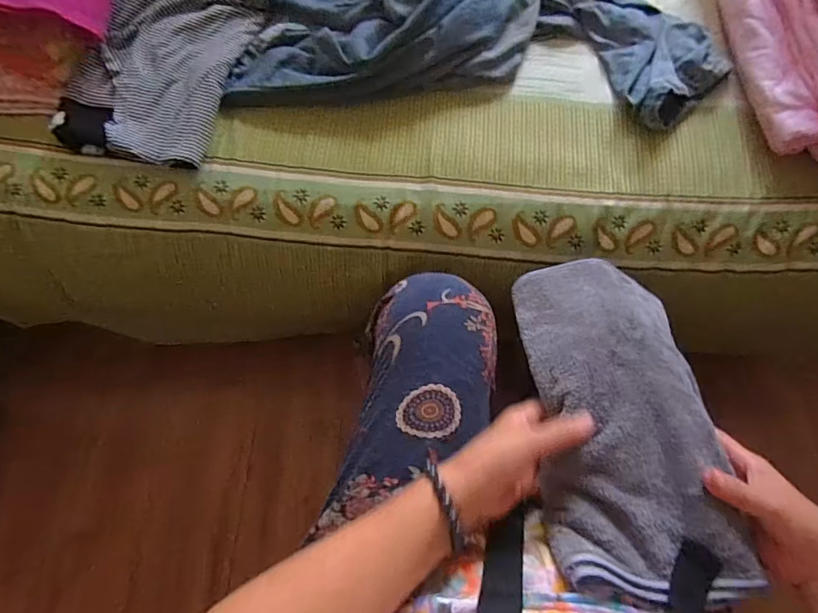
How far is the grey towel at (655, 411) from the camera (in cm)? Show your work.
Endpoints: (555, 265), (666, 604)
Actual span: about 33.4 cm
Span in the image = sqrt((666 - 555)^2 + (604 - 265)^2) = 357 px
Focal length: about 460 px
Depth = focal length * actual span / span in the image = 460 * 33.4 / 357 = 43.0 cm
